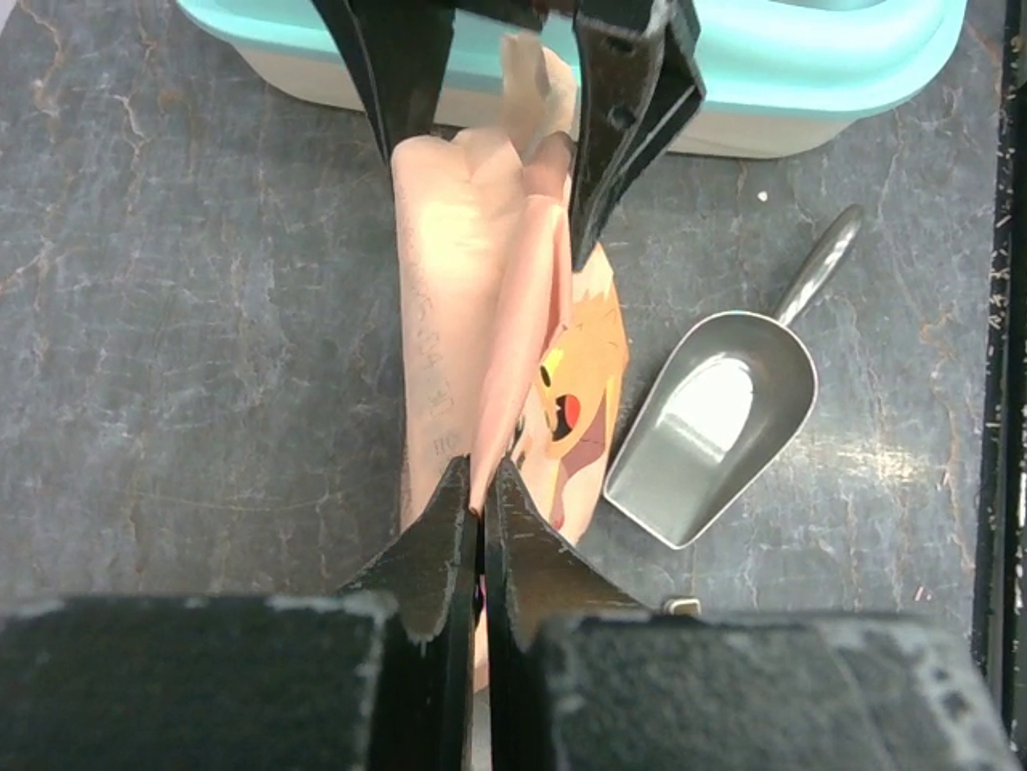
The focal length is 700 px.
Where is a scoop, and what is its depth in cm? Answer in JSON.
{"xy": [724, 413], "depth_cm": 41.7}
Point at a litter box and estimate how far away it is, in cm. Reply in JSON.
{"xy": [819, 63], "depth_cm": 35.8}
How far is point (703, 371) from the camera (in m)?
0.42
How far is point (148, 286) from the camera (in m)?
0.45
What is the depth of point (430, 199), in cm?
21.7
